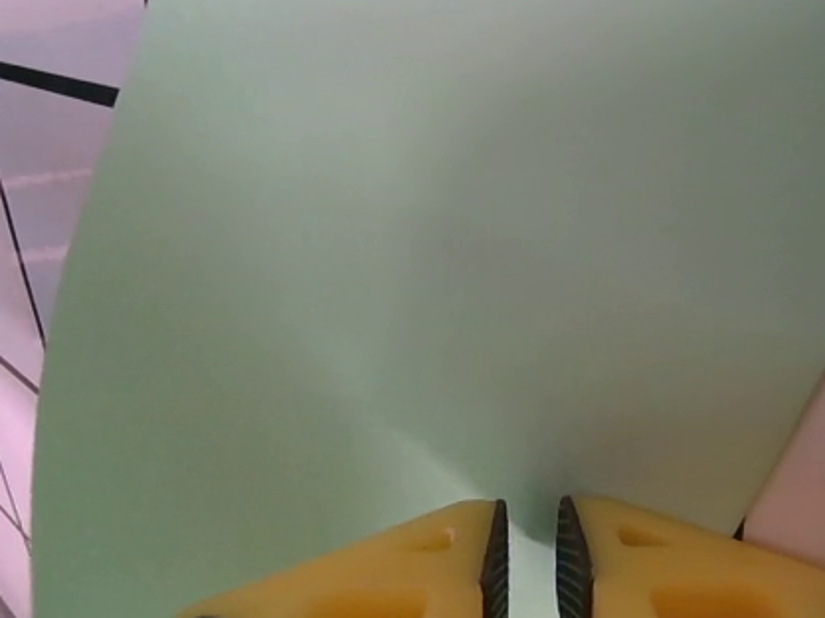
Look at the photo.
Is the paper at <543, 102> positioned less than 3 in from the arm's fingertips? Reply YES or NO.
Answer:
YES
